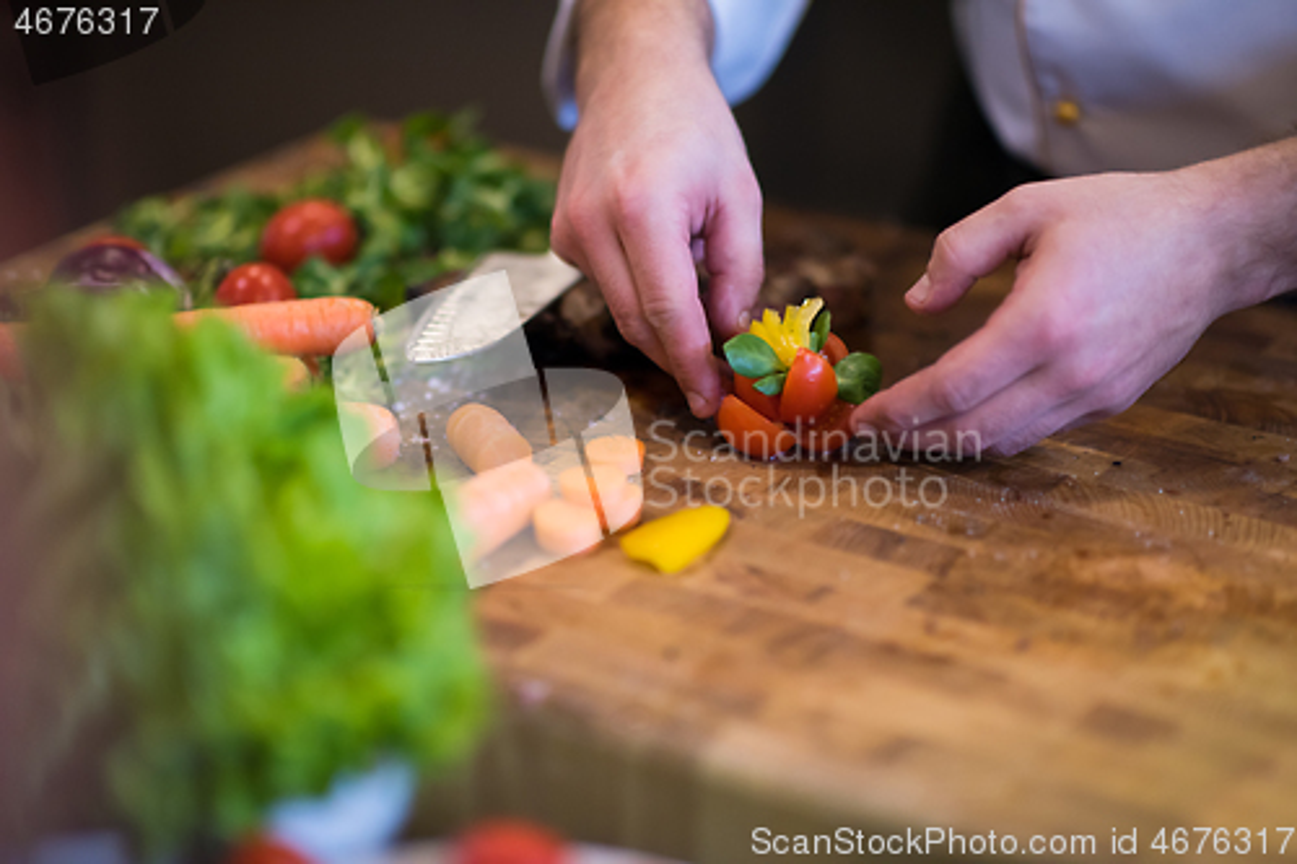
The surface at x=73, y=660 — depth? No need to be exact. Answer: Estimated at 41 cm.
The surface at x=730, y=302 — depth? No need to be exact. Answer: Estimated at 60 cm.
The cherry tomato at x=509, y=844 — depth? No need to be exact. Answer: Estimated at 41 cm.
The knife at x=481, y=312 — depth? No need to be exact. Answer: Estimated at 66 cm.
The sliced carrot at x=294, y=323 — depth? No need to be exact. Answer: Estimated at 63 cm.
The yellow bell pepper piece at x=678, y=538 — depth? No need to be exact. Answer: Estimated at 53 cm.
